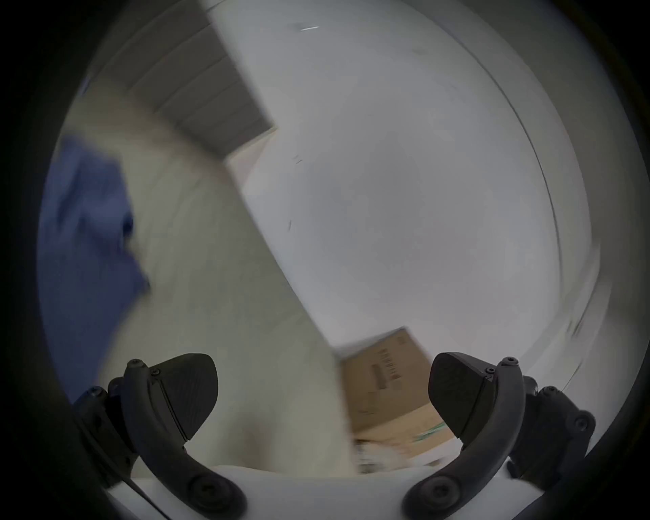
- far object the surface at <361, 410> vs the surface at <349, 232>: the surface at <349, 232>
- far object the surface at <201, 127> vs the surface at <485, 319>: the surface at <485, 319>
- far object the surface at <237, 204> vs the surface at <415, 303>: the surface at <415, 303>
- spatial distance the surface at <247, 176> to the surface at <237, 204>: 0.238 m
